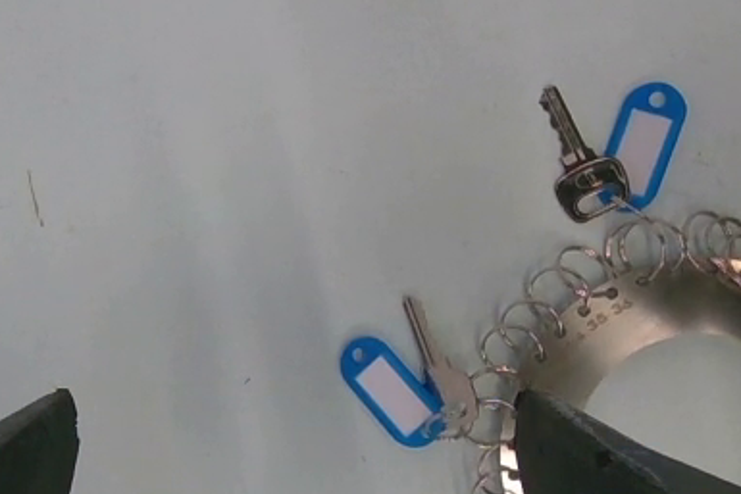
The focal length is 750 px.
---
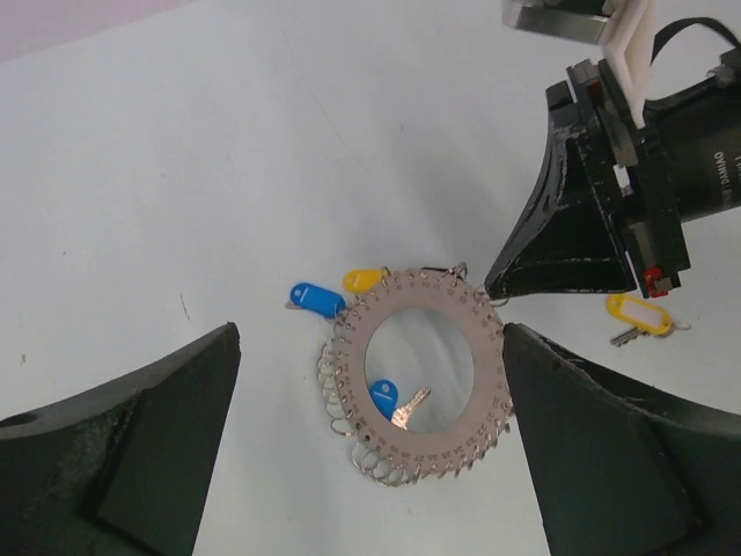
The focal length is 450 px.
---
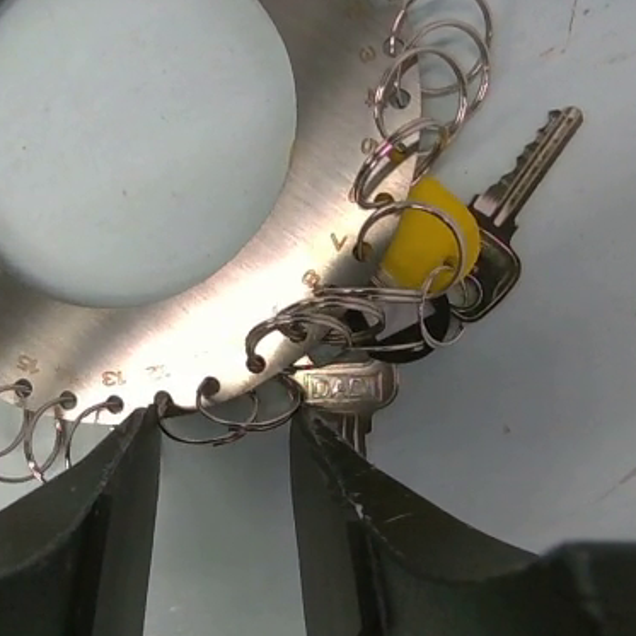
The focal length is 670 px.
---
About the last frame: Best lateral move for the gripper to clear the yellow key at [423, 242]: left.
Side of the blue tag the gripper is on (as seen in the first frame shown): left
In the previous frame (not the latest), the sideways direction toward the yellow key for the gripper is right.
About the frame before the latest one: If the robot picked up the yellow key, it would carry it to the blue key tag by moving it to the left in the frame.
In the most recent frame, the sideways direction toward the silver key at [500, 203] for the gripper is right.
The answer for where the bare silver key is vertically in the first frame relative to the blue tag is up.
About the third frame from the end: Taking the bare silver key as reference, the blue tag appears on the left side in the photo.
